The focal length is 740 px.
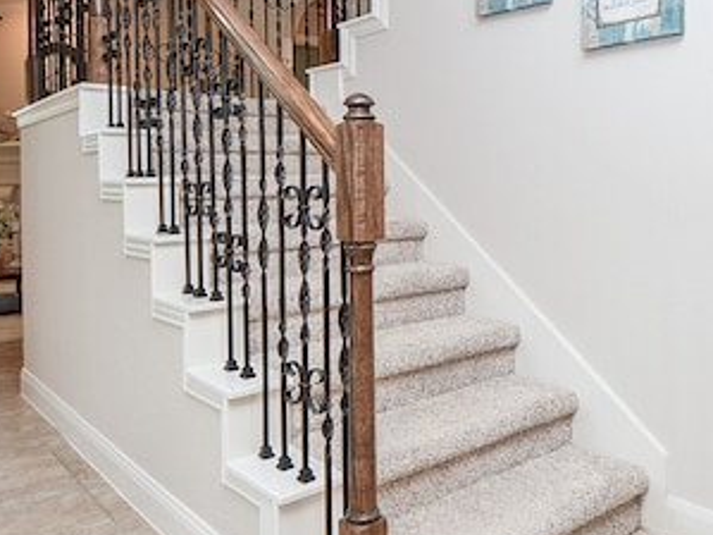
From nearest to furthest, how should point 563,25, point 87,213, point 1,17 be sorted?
point 563,25 < point 87,213 < point 1,17

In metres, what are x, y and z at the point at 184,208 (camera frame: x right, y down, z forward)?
(-0.53, -0.19, 2.38)

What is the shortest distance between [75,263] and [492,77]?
1.89 meters

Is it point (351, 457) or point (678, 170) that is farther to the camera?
point (678, 170)

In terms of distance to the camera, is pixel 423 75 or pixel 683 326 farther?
pixel 423 75

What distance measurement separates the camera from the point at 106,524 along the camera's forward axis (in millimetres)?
2636

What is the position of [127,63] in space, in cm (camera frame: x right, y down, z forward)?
(-90, -82, 295)

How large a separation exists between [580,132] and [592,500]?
3.97 ft

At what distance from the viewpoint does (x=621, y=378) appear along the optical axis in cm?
249

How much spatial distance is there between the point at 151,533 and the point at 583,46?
2.18 metres

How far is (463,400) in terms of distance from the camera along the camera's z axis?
2.56 metres

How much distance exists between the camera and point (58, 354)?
3522mm

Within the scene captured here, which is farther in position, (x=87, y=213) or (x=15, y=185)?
(x=15, y=185)

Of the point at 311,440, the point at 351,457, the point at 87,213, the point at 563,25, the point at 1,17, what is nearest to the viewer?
the point at 351,457

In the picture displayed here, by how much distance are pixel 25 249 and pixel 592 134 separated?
2.97m

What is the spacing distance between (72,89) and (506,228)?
180 cm

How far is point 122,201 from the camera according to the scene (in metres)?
2.63

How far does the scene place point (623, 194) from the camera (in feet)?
7.91

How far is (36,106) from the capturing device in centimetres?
347

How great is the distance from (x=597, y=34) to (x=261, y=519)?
1833mm

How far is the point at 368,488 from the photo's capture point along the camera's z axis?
1706mm

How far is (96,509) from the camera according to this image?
2745 mm

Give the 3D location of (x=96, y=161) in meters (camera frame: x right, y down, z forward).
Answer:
(-0.98, -0.42, 2.89)
